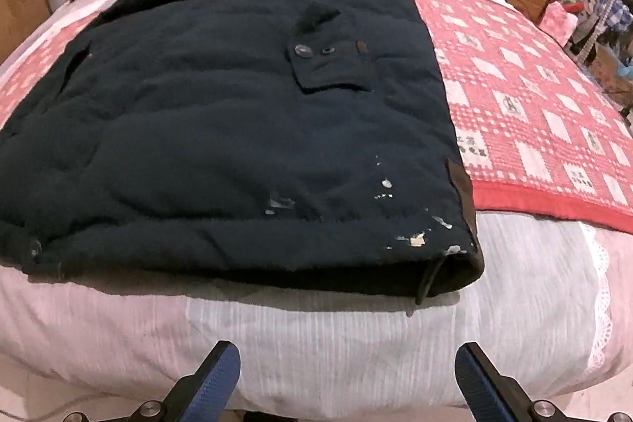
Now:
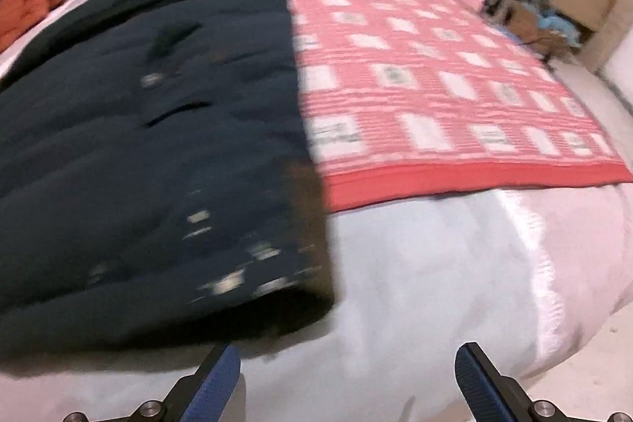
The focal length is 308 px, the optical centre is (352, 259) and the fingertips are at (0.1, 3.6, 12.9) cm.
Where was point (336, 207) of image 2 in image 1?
[475, 206]
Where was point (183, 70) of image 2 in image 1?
[333, 51]
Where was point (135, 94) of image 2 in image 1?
[286, 59]
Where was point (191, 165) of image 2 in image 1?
[364, 139]
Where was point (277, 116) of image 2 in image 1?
[430, 118]
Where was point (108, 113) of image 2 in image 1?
[252, 69]
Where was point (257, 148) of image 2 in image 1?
[422, 142]
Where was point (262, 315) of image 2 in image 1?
[421, 275]
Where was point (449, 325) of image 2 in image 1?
[536, 320]
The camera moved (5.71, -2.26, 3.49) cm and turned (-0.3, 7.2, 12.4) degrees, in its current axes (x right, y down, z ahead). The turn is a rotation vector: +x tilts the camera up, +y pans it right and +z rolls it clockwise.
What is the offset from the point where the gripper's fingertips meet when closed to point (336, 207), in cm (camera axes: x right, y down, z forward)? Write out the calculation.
Same point in image 1: (475, 206)
Lens distortion: too large to triangulate
Estimated depth ≈ 18.2 cm
Right of the camera = (x − centre x) × depth / focal length = (336 − 352) × 18.2 / 308 = -0.9 cm
Down from the camera = (y − centre y) × depth / focal length = (207 − 259) × 18.2 / 308 = -3.1 cm
From the fingertips = (right, down, depth) − fingertips = (-0.9, -3.1, 18.2) − (0.1, 3.6, 12.9) = (-1.0, -6.7, 5.3) cm
Between the fingers? no
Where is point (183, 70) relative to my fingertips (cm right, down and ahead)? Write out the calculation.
Same point in image 1: (333, 51)
Lens distortion: too large to triangulate
Estimated depth ≈ 19.7 cm
Right of the camera ≈ -14.5 cm
Down from the camera ≈ -16.2 cm
From the fingertips = (right, down, depth) − fingertips = (-14.5, -16.2, 19.7) − (0.1, 3.6, 12.9) = (-14.6, -19.8, 6.8) cm
Between the fingers? no
